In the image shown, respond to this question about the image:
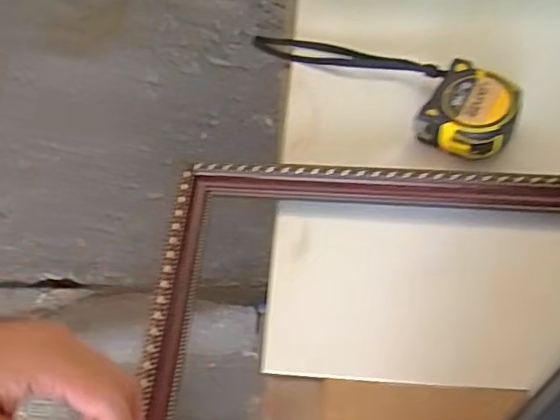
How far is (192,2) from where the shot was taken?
163.2 centimetres

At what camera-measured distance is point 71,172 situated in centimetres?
141.3

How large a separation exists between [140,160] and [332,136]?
0.964 m

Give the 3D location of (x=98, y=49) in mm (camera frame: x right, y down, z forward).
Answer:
(-469, -415, 1554)

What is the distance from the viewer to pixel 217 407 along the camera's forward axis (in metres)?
1.147

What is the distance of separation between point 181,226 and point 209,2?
1328mm

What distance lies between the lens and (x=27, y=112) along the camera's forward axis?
4.991ft

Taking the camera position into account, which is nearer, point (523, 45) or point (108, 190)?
point (523, 45)

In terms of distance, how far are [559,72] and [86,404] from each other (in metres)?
0.493

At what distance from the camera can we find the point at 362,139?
499mm

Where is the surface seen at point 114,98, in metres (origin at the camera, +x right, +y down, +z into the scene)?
(-0.414, -0.279, 1.506)

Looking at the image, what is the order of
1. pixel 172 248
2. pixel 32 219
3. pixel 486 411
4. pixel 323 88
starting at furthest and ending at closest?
1. pixel 32 219
2. pixel 323 88
3. pixel 172 248
4. pixel 486 411

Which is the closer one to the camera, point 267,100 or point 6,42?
point 267,100

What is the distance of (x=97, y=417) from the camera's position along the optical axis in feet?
0.922

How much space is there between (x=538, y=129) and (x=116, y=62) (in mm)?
1197

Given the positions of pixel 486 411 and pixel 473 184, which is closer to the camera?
pixel 486 411

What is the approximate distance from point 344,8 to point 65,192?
1018 mm

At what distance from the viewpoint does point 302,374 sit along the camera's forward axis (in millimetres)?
402

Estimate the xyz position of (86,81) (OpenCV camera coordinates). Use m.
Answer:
(-0.494, -0.328, 1.533)

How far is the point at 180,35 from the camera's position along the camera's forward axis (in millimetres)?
1567

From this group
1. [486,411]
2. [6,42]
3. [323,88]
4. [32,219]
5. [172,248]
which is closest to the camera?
[486,411]

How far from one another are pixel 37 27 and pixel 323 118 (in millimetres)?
1358

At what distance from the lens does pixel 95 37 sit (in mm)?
1597
